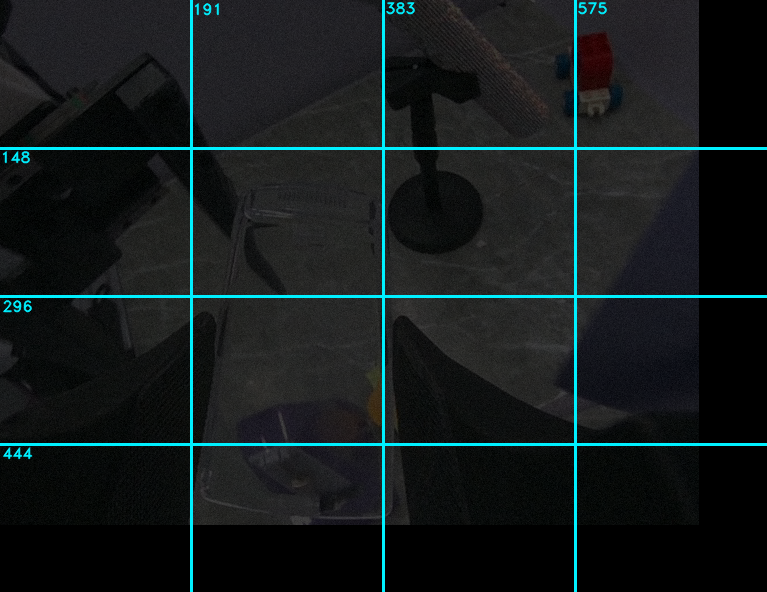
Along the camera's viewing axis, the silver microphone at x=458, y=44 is 36.8cm out.
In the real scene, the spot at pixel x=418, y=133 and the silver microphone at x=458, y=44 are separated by 11.1cm, point to point.
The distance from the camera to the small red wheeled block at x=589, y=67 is 58.0cm.
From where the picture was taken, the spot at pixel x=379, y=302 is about 14.2cm away.
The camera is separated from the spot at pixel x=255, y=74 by 70.1cm.
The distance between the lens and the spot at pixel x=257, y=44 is 66.7cm.
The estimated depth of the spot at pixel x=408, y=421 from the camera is 11.3cm.
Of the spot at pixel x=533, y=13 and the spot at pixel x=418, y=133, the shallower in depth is the spot at pixel x=418, y=133.
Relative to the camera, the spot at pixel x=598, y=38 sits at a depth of 58.6cm.
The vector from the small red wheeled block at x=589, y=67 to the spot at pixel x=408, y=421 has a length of 59.4cm.
